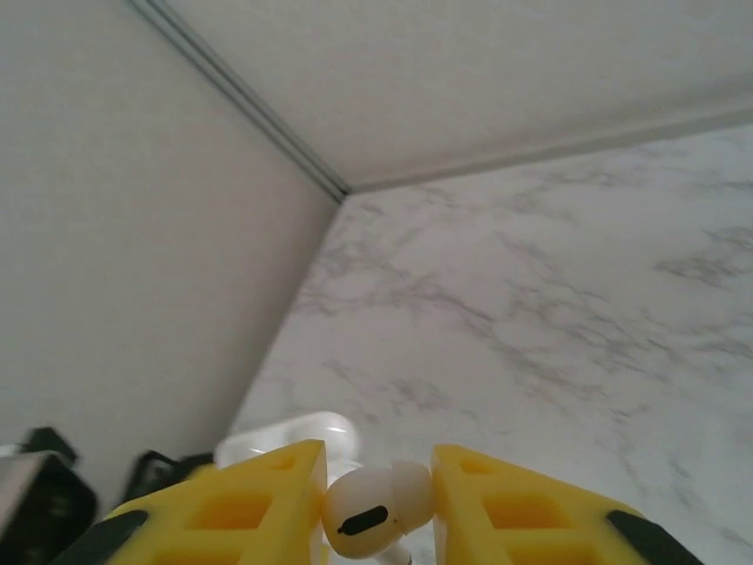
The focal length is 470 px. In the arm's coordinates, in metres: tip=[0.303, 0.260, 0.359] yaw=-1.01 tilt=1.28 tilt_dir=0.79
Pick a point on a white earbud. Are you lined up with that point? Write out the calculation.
White earbud: at (374, 517)
Spot straight below the gripper: (378, 462)
Offset right in the picture ≈ 0.001 m
Offset up in the picture ≈ -0.011 m
Picture right, in the arm's axes = (cos(yaw), sin(yaw)) = (cos(-1.01), sin(-1.01)) = (0.532, -0.847)
Picture up, in the arm's axes = (-sin(yaw), cos(yaw)) = (0.847, 0.532)
Move = offset right × picture right + offset up × picture up = 0.001 × (0.532, -0.847) + (-0.011) × (0.847, 0.532) = (-0.009, -0.007) m
Target = tip + move = (0.303, 0.260) + (-0.009, -0.007) = (0.294, 0.253) m
Length of the move = √((-0.009)² + (-0.007)²) = 0.011 m
Lined up (within 0.02 m)? 0.011 < 0.02, so yes
